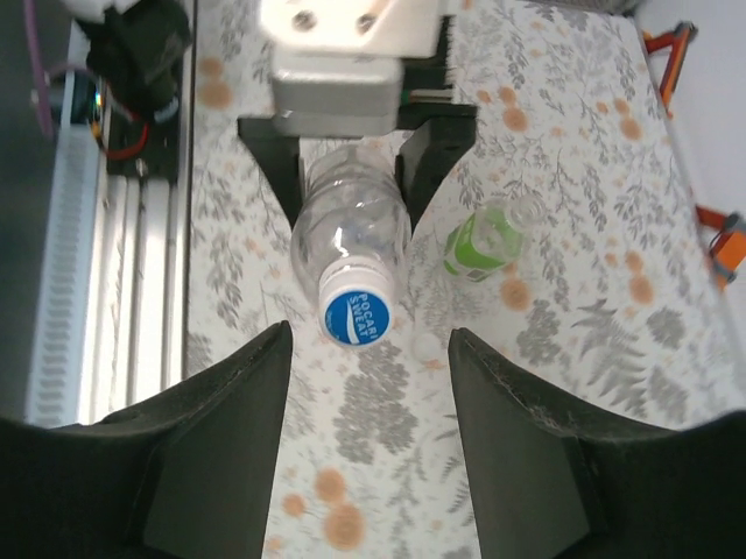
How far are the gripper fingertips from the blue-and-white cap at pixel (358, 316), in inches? 1.0 inches
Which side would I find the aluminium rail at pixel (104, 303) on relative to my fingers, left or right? left
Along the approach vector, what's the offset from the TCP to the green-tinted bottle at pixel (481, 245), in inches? 9.3 inches
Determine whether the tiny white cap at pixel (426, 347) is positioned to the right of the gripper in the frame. yes
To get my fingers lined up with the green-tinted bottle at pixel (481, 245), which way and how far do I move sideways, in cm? 10.6 centimetres right
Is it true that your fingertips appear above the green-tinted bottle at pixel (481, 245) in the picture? no
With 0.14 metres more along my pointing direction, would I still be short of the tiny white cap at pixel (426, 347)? yes
